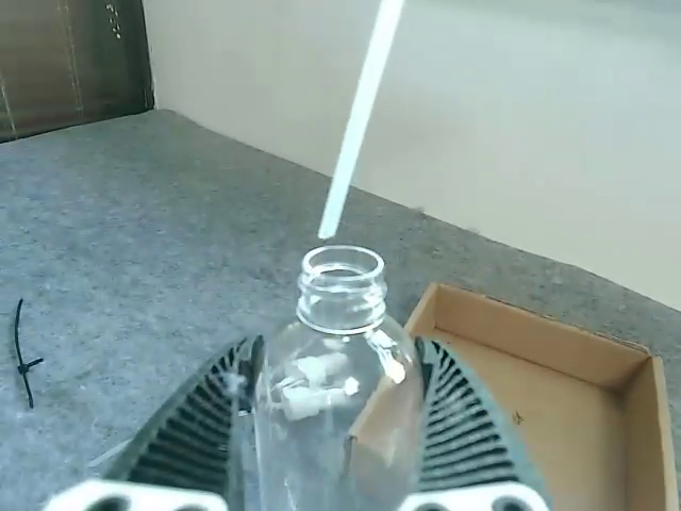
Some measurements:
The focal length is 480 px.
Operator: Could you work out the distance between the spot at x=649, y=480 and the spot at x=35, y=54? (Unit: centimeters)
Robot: Approximately 73.7 centimeters.
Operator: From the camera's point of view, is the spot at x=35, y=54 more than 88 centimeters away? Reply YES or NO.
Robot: NO.
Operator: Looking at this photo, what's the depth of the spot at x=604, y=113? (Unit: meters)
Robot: Approximately 0.393 meters.
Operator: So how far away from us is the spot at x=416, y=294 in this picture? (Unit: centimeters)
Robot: Approximately 40.6 centimeters.
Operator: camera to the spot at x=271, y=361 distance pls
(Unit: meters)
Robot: Approximately 0.109 meters.
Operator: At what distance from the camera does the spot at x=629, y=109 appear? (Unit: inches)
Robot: Approximately 15.1 inches.
